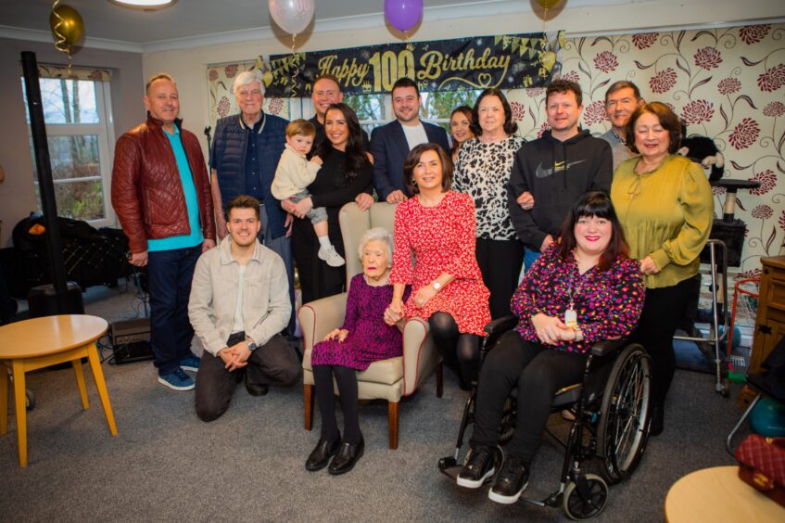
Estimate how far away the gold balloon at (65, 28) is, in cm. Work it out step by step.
Endpoints: (63, 3), (63, 48)
True size ≈ 33.8 cm
Apparent size = 48 - 3 = 45 px
Focal length ≈ 550 px
Depth = focal length · true size / apparent size = 550 · 33.8 / 45 = 413.1 cm
